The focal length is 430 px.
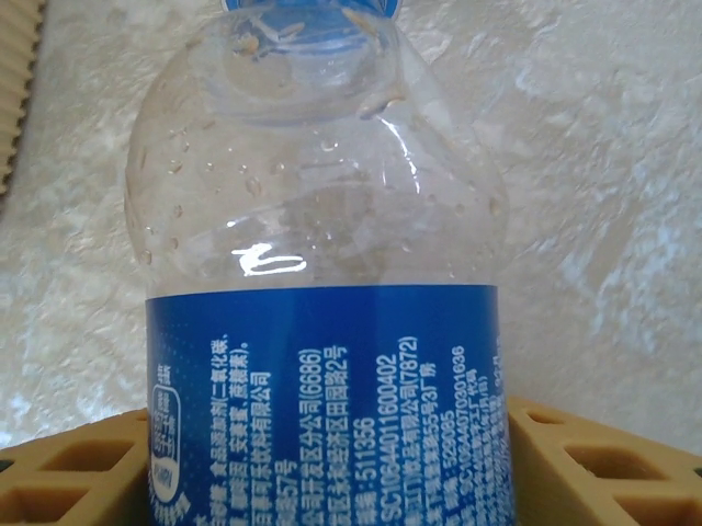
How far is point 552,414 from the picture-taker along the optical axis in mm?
80

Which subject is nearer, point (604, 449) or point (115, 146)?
point (604, 449)

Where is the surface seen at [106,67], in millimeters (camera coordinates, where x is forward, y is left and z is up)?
(115, 65, 52)

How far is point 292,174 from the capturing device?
0.08 metres

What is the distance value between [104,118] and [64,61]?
20 millimetres

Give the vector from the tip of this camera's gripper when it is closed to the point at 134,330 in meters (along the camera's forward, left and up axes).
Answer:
(0.016, 0.056, 0.016)

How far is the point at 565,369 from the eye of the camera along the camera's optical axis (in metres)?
0.10

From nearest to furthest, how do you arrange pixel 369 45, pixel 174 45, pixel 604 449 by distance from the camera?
pixel 604 449, pixel 369 45, pixel 174 45

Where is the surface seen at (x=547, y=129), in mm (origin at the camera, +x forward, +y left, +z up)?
(100, -46, 30)

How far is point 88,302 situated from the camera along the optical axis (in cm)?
11.2

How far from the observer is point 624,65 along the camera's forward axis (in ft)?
0.32

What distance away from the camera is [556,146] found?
3.92 inches

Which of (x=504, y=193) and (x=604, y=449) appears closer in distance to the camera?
(x=604, y=449)

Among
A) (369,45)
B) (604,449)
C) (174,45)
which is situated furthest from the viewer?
(174,45)

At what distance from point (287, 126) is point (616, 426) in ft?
0.31

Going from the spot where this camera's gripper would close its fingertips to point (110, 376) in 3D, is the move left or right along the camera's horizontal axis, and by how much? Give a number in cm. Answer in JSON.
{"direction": "left", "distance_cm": 6.2}

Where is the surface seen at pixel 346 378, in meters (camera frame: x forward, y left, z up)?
(0.056, 0.000, -0.015)

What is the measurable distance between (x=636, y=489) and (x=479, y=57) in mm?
92

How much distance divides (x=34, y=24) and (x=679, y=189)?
6.48 inches

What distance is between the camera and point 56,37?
0.382 ft

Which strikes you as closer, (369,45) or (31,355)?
(369,45)

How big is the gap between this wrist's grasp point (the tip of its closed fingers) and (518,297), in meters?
0.05

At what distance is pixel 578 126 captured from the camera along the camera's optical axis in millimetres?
99

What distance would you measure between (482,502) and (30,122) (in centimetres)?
13.9

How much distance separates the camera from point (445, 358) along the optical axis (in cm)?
6.2

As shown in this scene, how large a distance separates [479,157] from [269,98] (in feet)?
0.16

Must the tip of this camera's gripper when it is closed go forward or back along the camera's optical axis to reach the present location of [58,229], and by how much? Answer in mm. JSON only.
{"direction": "forward", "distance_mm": 21}
